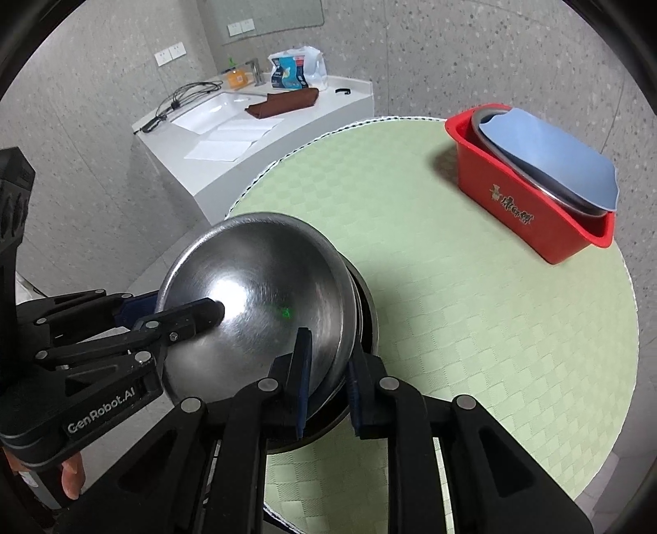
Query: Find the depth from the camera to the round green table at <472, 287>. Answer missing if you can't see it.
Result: 0.199 m
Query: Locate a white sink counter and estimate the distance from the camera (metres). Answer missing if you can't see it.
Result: <179, 152>, 0.599 m
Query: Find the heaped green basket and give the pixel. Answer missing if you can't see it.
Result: missing
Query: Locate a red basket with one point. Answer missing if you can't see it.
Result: <533, 197>
